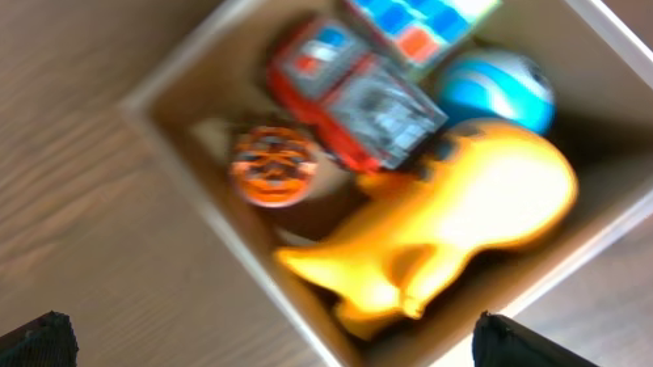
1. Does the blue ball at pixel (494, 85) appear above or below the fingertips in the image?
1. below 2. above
2. above
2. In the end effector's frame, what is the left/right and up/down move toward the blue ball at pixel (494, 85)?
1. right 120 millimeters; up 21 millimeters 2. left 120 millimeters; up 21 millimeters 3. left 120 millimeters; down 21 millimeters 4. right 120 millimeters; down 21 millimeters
1. right 120 millimeters; up 21 millimeters
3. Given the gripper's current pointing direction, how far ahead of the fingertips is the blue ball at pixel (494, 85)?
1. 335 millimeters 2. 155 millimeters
2. 155 millimeters
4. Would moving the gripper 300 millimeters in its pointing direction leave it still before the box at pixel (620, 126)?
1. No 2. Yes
1. No
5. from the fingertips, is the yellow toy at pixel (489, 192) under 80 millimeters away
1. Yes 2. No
2. No
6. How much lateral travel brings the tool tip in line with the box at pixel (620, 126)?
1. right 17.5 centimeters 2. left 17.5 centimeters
1. right 17.5 centimeters
